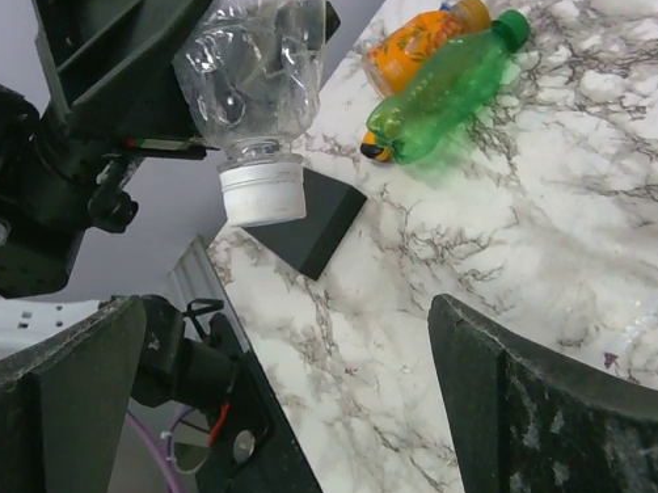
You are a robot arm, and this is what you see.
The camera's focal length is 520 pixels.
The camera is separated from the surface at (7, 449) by 79mm.
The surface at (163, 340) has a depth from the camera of 460mm.
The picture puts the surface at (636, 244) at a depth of 311mm.
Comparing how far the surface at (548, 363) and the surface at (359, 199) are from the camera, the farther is the surface at (359, 199).
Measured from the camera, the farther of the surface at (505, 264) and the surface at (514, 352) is the surface at (505, 264).
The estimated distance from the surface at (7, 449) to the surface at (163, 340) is 397mm.
